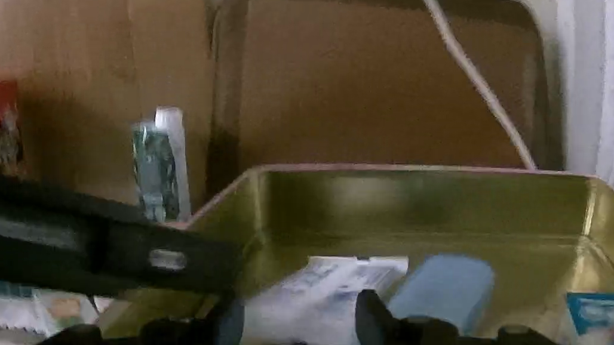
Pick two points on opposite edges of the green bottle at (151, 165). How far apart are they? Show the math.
True span ~ 5.2 cm
Edges: (133, 167), (185, 162)
Span in the image = sqrt((185 - 133)**2 + (167 - 162)**2) = 52 px
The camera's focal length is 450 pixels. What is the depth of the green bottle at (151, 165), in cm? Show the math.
Distance from the camera = focal length * true span / span in the image = 450 * 5.2 / 52 = 45.0 cm
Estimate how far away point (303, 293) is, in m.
0.27
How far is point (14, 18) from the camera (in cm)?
42.2
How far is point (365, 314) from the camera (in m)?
0.11
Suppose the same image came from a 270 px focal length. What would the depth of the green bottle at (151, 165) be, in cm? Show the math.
Distance from the camera = focal length * true span / span in the image = 270 * 5.2 / 52 = 27.0 cm
